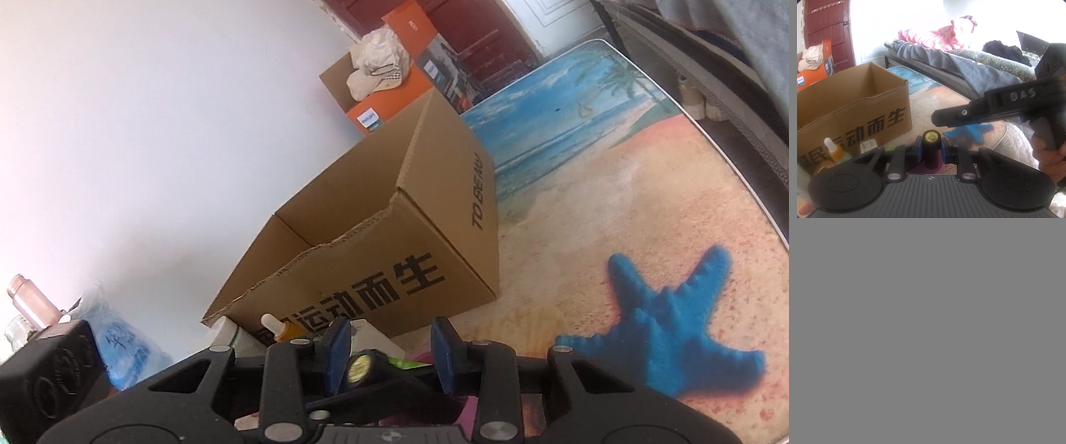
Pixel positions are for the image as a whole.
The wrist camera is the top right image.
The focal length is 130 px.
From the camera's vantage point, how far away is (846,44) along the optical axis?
135.8cm

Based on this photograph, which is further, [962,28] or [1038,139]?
[962,28]

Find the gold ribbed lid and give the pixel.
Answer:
(824, 165)

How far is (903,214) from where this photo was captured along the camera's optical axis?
36 mm

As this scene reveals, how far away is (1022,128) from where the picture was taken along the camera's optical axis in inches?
10.56

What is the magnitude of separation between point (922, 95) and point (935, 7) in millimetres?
2471

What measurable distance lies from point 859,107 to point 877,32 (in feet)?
6.646

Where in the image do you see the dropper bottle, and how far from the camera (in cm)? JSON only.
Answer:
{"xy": [834, 151], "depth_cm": 11.5}

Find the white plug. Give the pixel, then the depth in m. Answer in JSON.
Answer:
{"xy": [868, 145], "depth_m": 0.166}

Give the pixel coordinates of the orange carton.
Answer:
(813,75)

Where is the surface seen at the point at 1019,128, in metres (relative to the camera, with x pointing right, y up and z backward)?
(0.227, -0.046, -0.268)

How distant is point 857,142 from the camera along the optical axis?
6.91 inches

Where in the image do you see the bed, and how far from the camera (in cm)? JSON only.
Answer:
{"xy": [948, 55], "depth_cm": 51.8}

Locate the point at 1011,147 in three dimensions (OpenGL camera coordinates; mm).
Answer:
(170, -79, -224)

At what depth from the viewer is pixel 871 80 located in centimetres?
34.2

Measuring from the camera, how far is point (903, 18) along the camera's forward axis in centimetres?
167.8

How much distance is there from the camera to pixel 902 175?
0.201 feet

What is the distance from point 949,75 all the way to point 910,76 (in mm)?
161

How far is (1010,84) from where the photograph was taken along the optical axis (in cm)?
33.3

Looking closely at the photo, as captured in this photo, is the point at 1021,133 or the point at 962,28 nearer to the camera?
the point at 1021,133

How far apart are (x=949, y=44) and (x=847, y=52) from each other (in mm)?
1636

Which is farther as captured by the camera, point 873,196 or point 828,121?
point 828,121

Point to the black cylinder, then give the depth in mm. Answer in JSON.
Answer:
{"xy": [930, 152], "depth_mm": 131}
